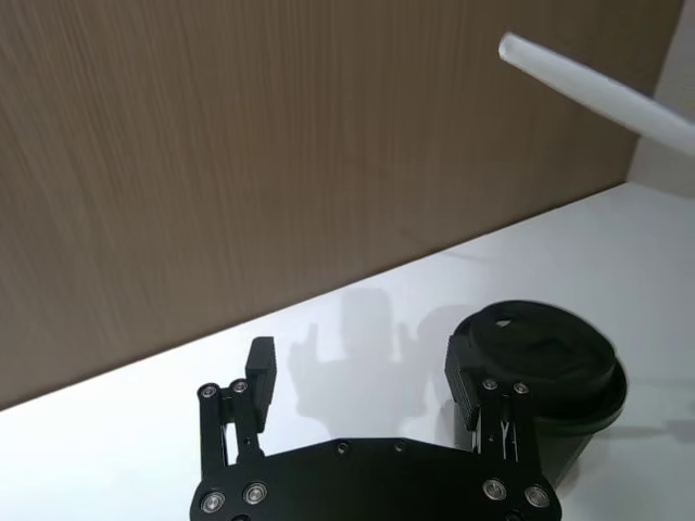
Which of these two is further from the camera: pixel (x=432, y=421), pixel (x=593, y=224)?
Pixel (x=593, y=224).
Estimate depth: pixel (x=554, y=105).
About 50.1 cm.
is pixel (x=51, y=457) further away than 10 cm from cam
Yep.
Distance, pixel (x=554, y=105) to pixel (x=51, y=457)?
About 58.9 cm.
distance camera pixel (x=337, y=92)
About 35.6 cm.
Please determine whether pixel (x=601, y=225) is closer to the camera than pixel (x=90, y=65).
Nope.
